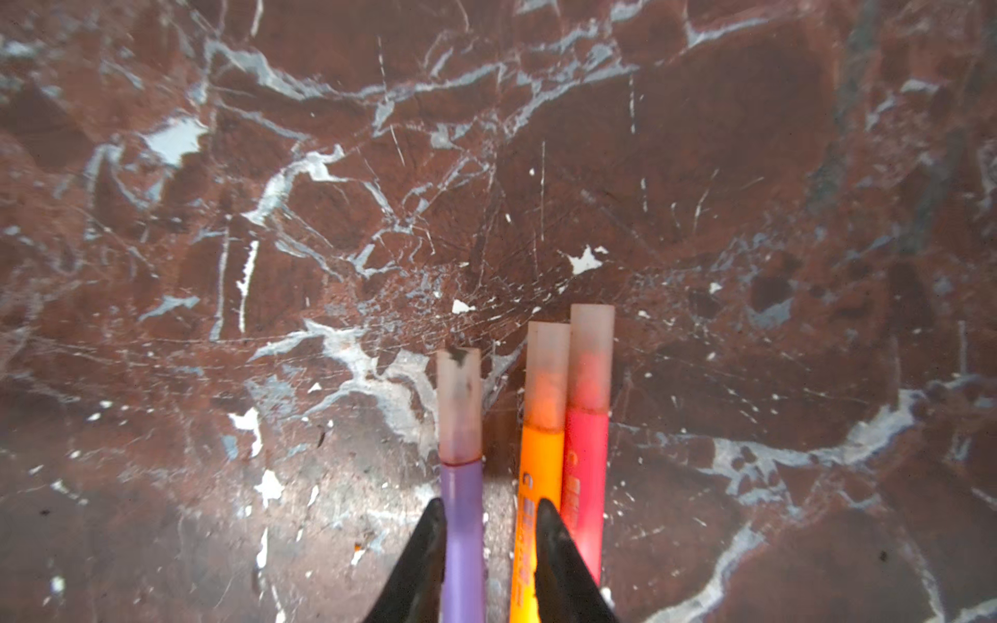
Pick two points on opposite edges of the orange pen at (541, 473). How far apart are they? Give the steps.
Real span: about 1.4 cm
Opposite edges: (519, 472), (561, 474)
Span in pixels = sqrt((561 - 519)^2 + (474 - 472)^2) = 42 px
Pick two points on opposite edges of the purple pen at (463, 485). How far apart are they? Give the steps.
Real span: about 1.3 cm
Opposite edges: (441, 485), (482, 485)
Span in pixels = 482 - 441 = 41 px
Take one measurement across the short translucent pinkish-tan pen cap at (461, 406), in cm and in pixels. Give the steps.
Real span: about 1.4 cm
Opposite edges: (438, 406), (480, 406)
Span in pixels = 480 - 438 = 42 px
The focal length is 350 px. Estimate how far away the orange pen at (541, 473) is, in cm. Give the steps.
Distance from the camera = focal length * real span / span in pixels = 350 * 1.4 / 42 = 11.7 cm
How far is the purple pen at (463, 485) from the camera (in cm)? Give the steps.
Distance from the camera = focal length * real span / span in pixels = 350 * 1.3 / 41 = 11.1 cm
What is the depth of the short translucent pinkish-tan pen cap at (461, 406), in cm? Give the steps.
Distance from the camera = focal length * real span / span in pixels = 350 * 1.4 / 42 = 11.7 cm
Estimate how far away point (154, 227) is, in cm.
12.9
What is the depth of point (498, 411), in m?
0.13
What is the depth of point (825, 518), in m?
0.14
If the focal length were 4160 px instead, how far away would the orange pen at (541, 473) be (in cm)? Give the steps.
Distance from the camera = focal length * real span / span in pixels = 4160 * 1.4 / 42 = 138.7 cm
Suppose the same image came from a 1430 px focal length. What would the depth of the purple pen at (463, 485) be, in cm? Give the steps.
Distance from the camera = focal length * real span / span in pixels = 1430 * 1.3 / 41 = 45.3 cm
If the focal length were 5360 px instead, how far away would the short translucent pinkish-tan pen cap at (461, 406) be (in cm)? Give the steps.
Distance from the camera = focal length * real span / span in pixels = 5360 * 1.4 / 42 = 178.7 cm
